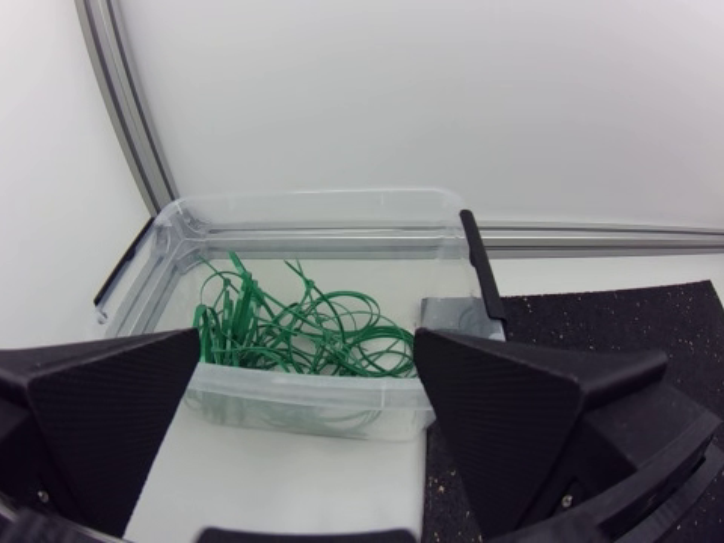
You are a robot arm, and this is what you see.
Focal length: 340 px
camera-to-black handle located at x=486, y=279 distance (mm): 210
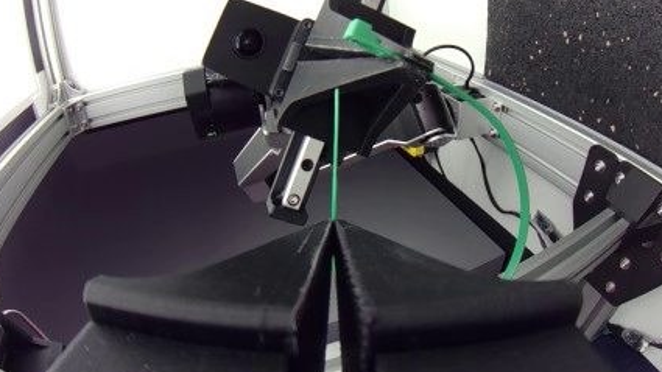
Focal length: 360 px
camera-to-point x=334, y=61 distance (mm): 127
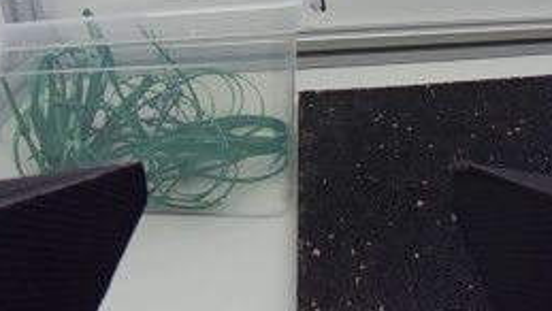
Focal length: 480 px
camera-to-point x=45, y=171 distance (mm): 362
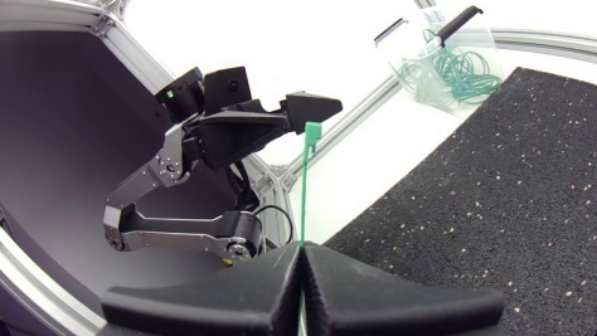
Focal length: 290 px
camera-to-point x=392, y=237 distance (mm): 406
